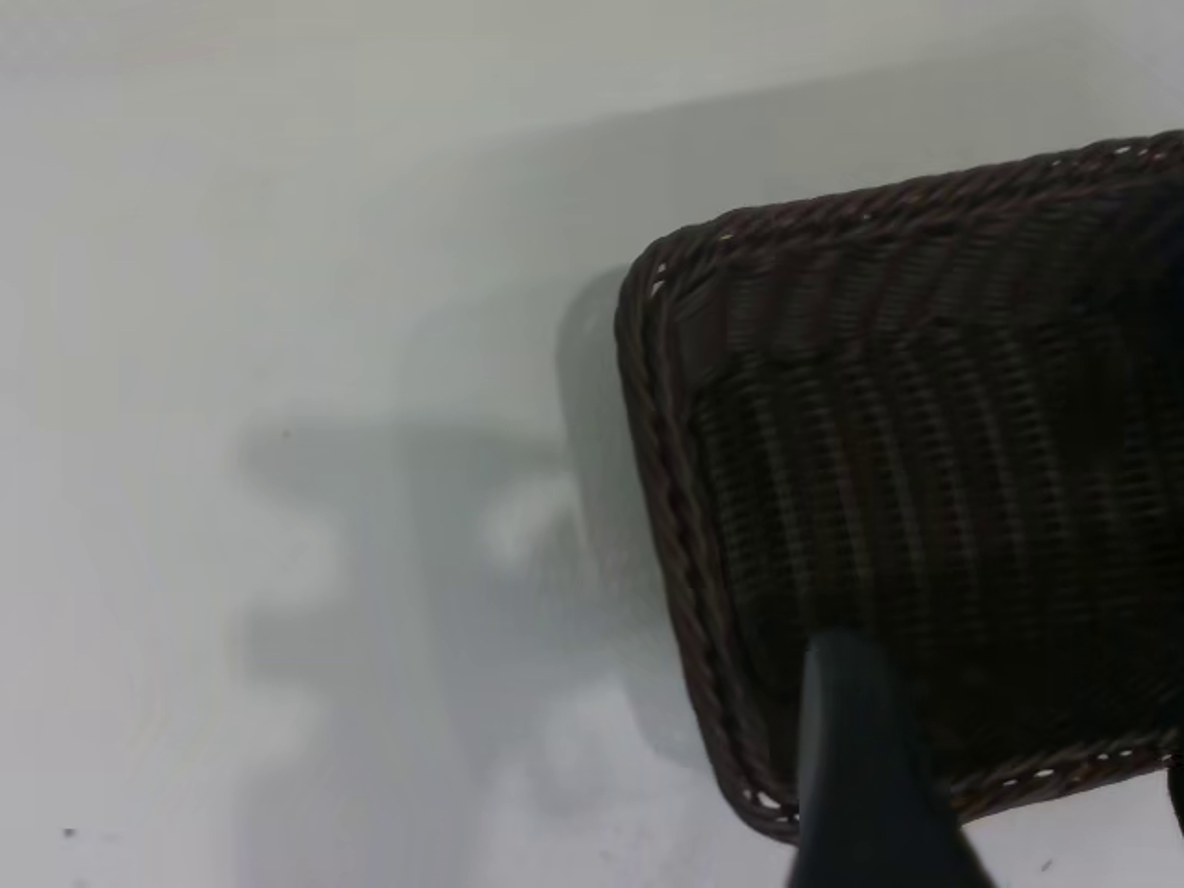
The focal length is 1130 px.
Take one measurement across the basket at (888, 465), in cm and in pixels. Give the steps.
Real size ≈ 20.5 cm
Edges: (888, 186), (1004, 806)
Size in the image = √((1004 − 888)² + (806 − 186)²) = 631 px
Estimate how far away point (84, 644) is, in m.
0.424
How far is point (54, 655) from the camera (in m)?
0.422
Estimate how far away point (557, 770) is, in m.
0.441
